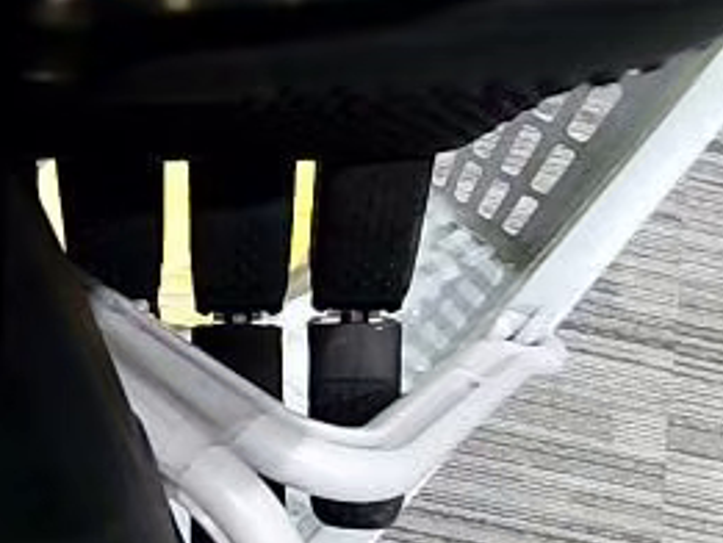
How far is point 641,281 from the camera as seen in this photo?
735 millimetres

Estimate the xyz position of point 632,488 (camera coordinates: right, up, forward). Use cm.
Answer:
(20.1, -16.6, 66.5)

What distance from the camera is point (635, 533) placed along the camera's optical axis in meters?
0.65

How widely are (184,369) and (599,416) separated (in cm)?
61.6

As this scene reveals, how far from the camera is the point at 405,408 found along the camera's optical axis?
0.13 metres

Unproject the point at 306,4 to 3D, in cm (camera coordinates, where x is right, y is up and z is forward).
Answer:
(-0.4, 1.7, 5.8)

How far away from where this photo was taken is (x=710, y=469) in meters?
0.69

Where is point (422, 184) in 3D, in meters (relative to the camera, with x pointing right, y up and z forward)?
(0.007, 0.011, 0.114)

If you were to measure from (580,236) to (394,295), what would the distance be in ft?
0.36

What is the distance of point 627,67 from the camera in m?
0.07

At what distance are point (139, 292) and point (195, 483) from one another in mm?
36

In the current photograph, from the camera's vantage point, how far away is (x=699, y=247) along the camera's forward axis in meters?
0.76

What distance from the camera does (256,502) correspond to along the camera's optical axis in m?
0.10

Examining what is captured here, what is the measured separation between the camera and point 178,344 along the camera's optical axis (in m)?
0.11

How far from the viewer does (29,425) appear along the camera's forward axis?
0.174 feet
